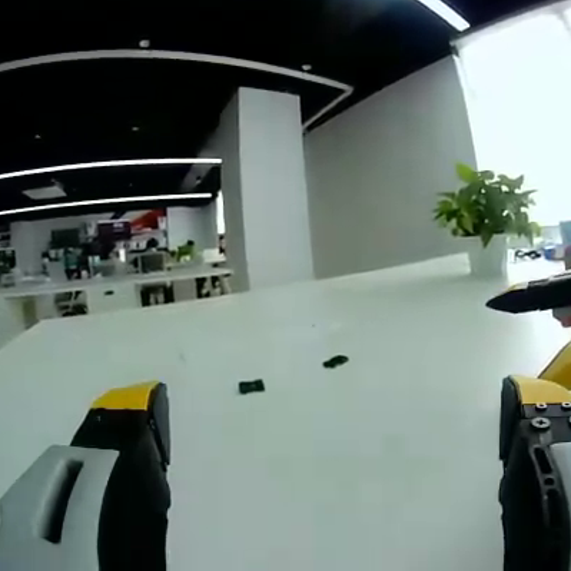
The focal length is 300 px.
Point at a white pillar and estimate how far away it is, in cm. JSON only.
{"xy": [258, 138], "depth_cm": 267.6}
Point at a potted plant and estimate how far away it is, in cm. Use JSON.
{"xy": [487, 209], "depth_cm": 82.3}
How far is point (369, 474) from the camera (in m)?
0.161
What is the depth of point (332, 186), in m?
3.676
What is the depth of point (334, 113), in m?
3.515
